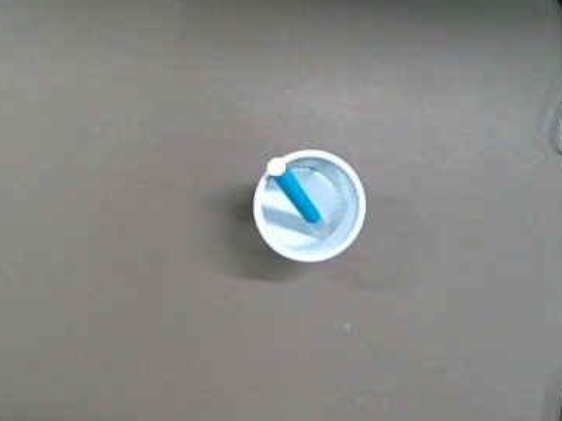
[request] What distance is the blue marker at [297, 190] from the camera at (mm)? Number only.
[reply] 502
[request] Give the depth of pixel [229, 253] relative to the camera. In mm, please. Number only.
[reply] 579
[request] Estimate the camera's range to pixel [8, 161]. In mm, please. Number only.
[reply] 560
